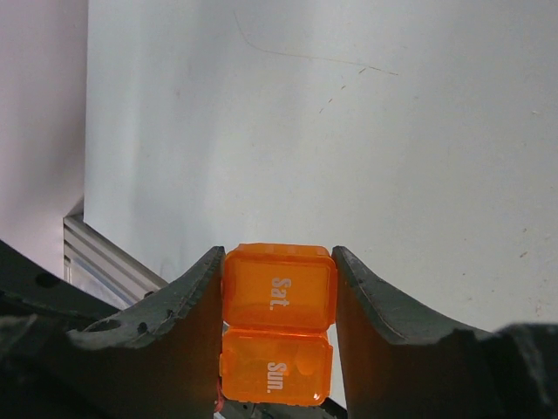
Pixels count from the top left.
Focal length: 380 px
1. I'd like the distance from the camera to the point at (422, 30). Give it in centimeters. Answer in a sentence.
Relative to the camera, the point at (422, 30) sits at a depth of 26.0 centimetres.
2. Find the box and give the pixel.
(279, 292)
